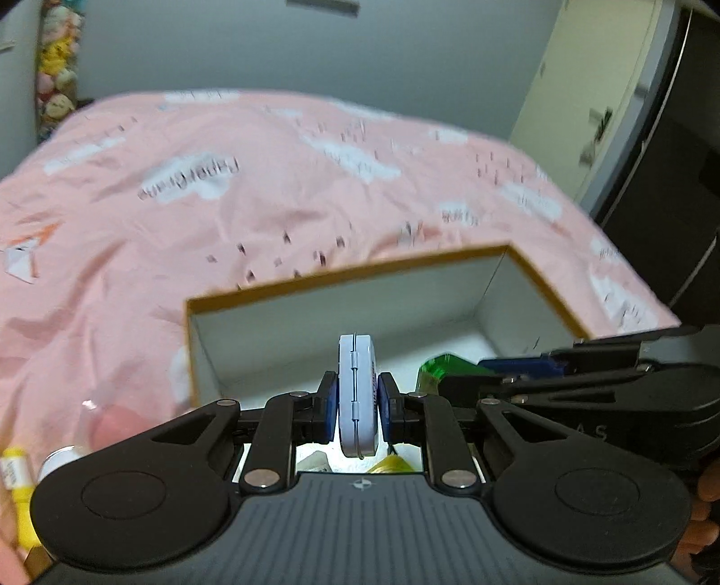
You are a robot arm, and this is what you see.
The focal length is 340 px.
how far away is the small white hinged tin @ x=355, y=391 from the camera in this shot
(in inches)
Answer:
4.8 inches.
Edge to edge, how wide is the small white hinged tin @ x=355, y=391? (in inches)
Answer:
0.6 inches.
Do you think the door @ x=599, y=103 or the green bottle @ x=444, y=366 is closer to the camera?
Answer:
The green bottle.
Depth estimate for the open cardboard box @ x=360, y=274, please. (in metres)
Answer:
0.255 metres.
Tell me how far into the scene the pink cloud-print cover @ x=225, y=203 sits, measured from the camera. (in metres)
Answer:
0.441 metres.
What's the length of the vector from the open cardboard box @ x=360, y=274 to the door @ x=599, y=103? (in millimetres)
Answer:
2287 millimetres.
